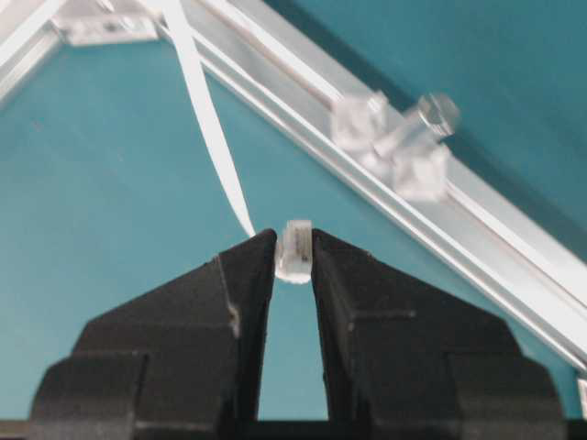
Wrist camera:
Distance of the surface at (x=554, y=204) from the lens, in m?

0.281

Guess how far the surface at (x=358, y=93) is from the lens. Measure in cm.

24.9

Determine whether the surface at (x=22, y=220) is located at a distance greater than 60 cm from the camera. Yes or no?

No

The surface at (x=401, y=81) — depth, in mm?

279

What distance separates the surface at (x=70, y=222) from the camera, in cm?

25.0

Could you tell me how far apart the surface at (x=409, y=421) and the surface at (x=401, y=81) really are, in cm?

23.3

